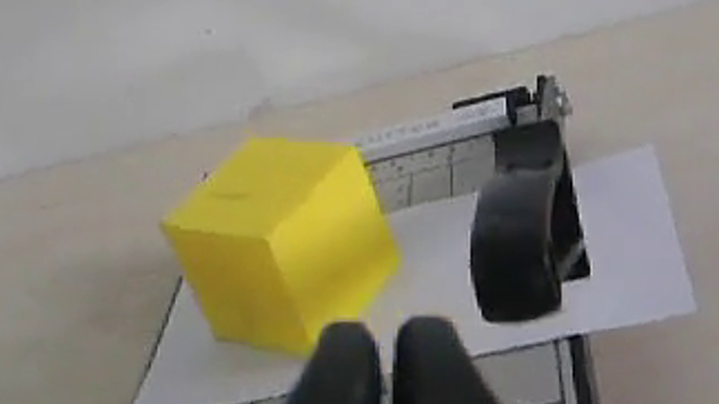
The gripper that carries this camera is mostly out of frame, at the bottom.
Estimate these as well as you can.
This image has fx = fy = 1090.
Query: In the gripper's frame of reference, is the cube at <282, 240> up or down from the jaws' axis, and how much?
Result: The up/down move of the end effector in its own frame that lines it up with the cube at <282, 240> is 0.115 metres down.
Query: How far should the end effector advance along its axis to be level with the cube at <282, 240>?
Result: 0.256 metres along the approach axis.
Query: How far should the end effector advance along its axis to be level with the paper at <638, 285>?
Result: 0.245 metres along the approach axis.
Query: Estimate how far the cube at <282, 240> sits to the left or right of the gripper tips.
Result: Looks like 0.036 metres left.
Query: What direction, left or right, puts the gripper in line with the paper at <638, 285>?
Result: Right, judging by the image.
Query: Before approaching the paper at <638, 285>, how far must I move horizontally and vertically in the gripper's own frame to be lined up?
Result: It's 0.093 metres right and 0.127 metres down in the gripper's frame.
